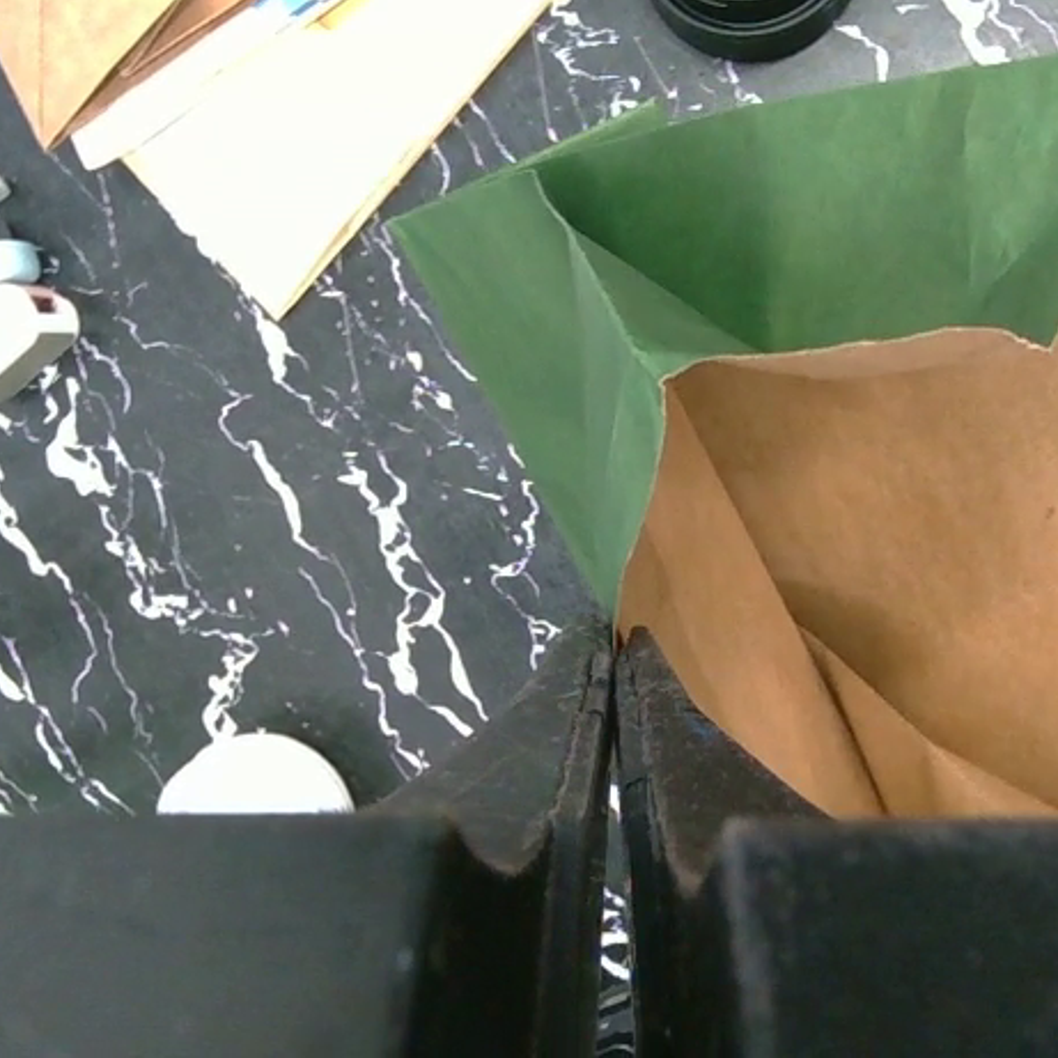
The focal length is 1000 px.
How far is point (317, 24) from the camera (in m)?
0.412
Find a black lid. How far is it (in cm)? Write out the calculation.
Position in the image: (749, 8)
Opposite edges: (655, 9), (843, 9)
Apparent size = 843 - 655 = 188 px
True size ~ 7.0 cm
Distance from the camera = focal length * true size / apparent size = 1000 * 7.0 / 188 = 37.2 cm
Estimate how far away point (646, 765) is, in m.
0.088
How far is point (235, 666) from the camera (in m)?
0.488
